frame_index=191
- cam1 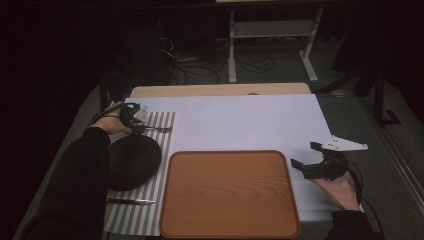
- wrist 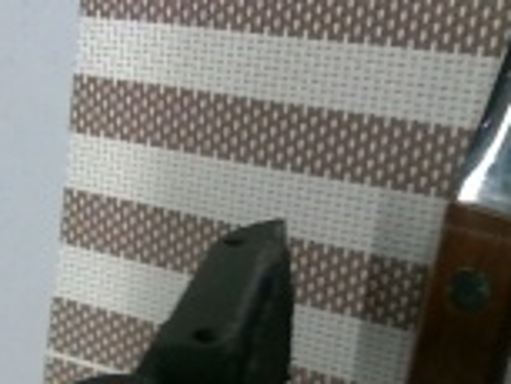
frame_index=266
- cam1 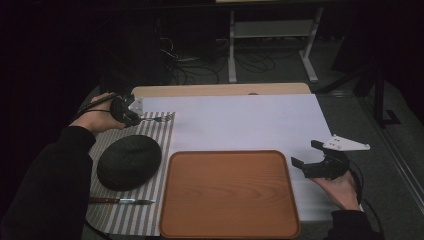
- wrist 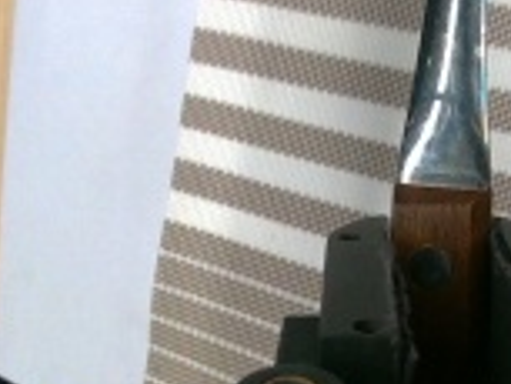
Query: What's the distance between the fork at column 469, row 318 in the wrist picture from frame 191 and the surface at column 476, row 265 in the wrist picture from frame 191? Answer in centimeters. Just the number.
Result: 0.7
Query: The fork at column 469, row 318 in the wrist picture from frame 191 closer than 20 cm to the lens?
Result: Yes.
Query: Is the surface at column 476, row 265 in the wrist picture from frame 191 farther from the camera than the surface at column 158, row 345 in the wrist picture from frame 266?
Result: No.
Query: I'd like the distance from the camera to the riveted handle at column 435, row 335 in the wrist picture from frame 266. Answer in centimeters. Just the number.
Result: 9.0
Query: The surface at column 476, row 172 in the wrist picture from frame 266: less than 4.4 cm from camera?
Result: No.
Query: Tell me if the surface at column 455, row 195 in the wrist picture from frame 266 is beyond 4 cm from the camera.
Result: Yes.
